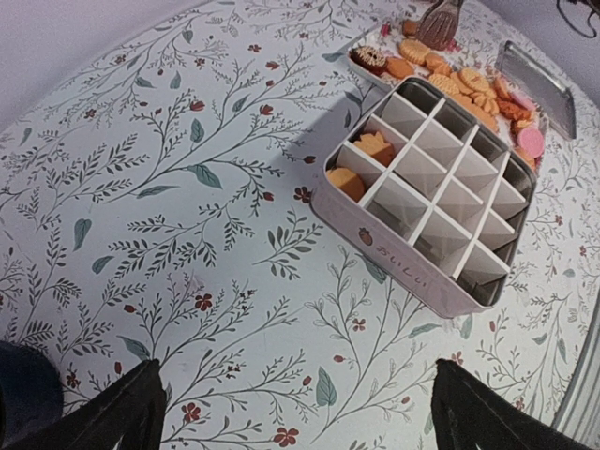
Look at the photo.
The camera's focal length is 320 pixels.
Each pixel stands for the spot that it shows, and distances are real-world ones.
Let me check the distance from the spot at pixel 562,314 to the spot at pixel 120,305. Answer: approx. 18.3 inches
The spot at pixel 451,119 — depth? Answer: approx. 12.1 inches
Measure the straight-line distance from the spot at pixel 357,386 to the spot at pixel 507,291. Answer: approx. 7.4 inches
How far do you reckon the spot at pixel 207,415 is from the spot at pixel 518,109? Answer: approx. 20.3 inches
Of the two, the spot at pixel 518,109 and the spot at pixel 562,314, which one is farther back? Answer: the spot at pixel 518,109
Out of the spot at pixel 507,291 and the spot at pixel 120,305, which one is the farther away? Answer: the spot at pixel 507,291
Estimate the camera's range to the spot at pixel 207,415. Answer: approx. 8.2 inches
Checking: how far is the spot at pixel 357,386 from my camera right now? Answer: approx. 9.1 inches
